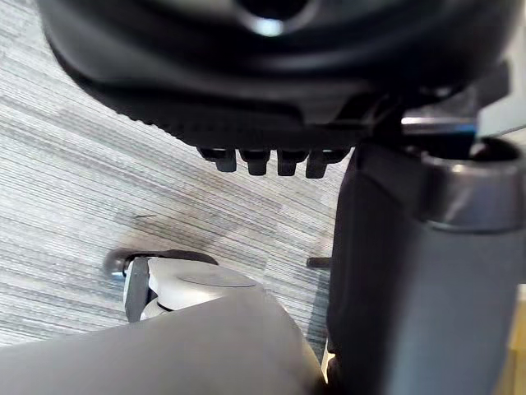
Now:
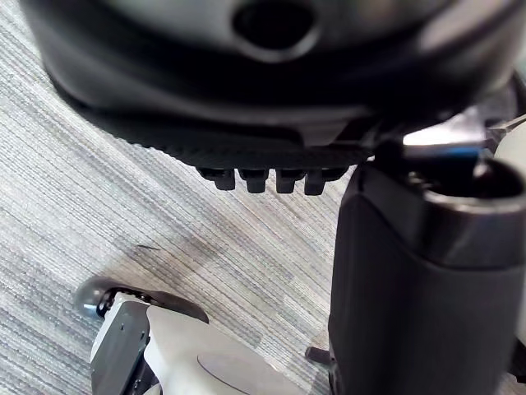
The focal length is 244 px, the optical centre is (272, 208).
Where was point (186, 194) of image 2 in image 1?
[160, 160]
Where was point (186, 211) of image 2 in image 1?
[166, 175]
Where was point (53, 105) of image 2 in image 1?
[6, 113]
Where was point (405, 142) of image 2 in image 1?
moved
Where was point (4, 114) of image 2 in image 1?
out of view
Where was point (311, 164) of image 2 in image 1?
on the gripper
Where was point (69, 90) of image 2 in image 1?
on the gripper
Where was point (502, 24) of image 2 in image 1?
on the gripper
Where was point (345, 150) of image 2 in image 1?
on the gripper
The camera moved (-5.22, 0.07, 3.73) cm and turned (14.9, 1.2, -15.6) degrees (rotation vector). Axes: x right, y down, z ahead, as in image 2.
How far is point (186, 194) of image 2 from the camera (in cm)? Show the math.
Match in image 1: (160, 160)
Lens distortion: small
Corrected for the turn = (160, 160) rotated by (-14.9, -1.2, 15.6) degrees = (166, 195)
Shift in x = 166 - 186 = -20 px
Pixels from centre = 166 - 272 = -106 px
Depth = (focal length * move right - pixels from centre * move ahead) / shift = (244 * (-5.22) - (-106) * 3.73) / (-20) = (-1273.68 - (-395.38)) / (-20) = -878.3 / (-20) = 43.9 cm
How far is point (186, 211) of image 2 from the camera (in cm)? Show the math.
Match in image 1: (166, 175)
Lens distortion: small
Corrected for the turn = (166, 175) rotated by (-14.9, -1.2, 15.6) degrees = (166, 210)
Shift in x = 166 - 186 = -20 px
Pixels from centre = 166 - 272 = -106 px
Depth = (focal length * move right - pixels from centre * move ahead) / shift = (244 * (-5.22) - (-106) * 3.73) / (-20) = (-1273.68 - (-395.38)) / (-20) = -878.3 / (-20) = 43.9 cm
